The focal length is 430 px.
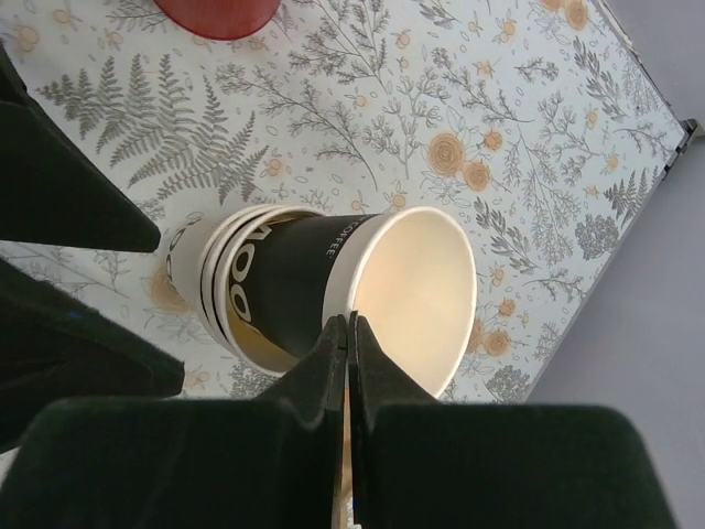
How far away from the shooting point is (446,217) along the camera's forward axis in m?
0.18

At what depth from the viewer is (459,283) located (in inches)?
7.81

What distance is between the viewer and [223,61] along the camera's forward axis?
1.083 feet

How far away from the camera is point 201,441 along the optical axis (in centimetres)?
3.2

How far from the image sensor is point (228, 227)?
222 millimetres

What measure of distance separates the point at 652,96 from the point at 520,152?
200mm

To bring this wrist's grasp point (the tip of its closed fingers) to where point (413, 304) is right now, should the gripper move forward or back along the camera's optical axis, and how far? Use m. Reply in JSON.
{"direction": "forward", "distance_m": 0.057}

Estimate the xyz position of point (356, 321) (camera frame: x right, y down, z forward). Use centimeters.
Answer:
(0.1, 1.6, 13.7)

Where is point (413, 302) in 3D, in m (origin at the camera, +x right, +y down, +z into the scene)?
(0.029, 0.016, 0.206)

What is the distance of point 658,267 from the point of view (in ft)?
1.61

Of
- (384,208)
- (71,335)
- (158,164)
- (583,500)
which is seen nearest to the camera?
(583,500)

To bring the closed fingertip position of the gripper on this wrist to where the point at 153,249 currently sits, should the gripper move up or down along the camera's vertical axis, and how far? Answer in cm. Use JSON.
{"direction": "up", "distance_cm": 2.9}

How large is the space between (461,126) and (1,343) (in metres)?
0.39

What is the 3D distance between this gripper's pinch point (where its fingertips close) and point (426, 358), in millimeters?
65

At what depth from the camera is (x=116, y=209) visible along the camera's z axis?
19.8 cm

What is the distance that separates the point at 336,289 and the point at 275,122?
24.3 centimetres

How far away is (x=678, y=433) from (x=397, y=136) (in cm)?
37.2

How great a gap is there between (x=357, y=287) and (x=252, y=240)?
0.281 feet

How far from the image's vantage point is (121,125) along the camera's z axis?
1.023 feet

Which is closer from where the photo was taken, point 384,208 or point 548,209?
point 384,208

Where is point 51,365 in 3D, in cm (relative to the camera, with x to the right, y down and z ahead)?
(-8.2, 2.6, 11.7)

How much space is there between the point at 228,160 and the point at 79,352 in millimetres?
248

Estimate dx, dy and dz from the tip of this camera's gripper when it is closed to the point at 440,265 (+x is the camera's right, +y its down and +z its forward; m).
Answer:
(0.041, -0.021, 0.048)

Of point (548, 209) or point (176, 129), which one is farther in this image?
point (548, 209)

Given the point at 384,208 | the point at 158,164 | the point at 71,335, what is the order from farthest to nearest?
the point at 384,208 > the point at 158,164 > the point at 71,335

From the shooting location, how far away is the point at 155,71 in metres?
0.32

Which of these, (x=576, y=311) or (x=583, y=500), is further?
(x=576, y=311)
